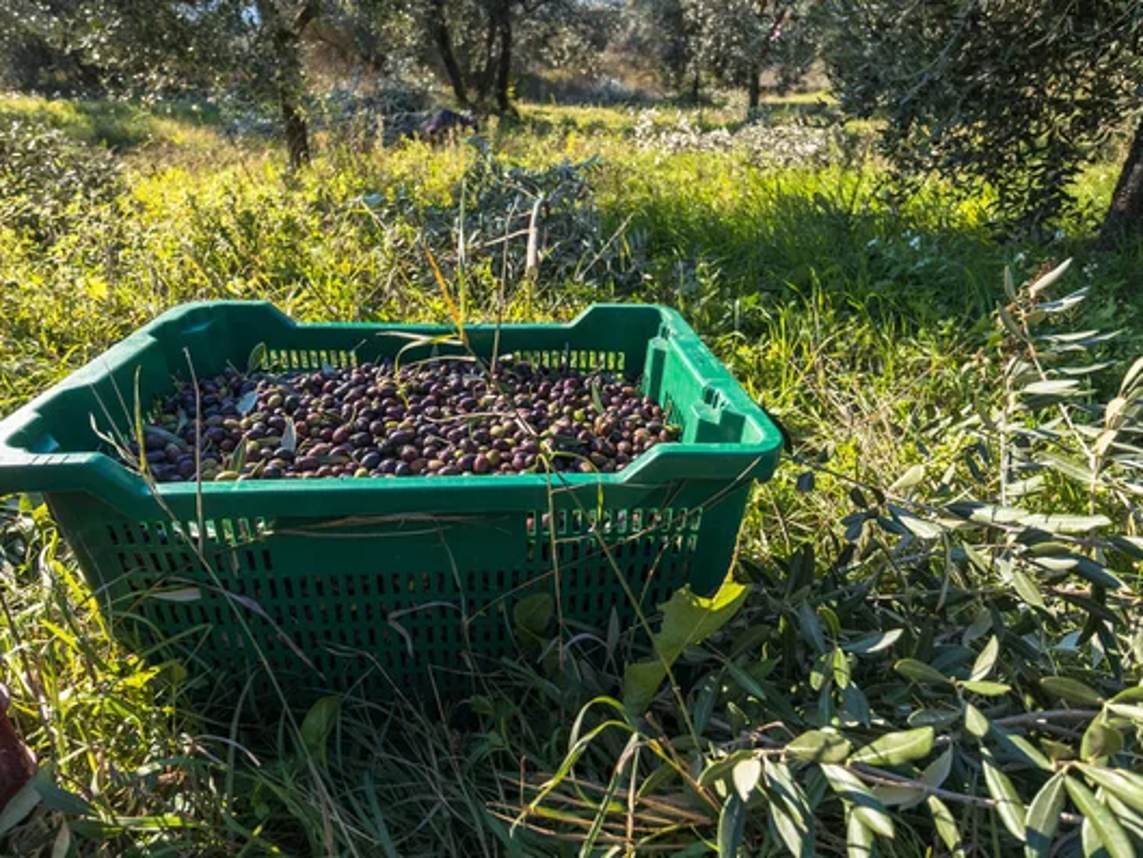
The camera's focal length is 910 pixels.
the green plastic crate camera range (millimeters): 616
approx. length of the pile of olives located at column 402, row 424 (millimeters): 442
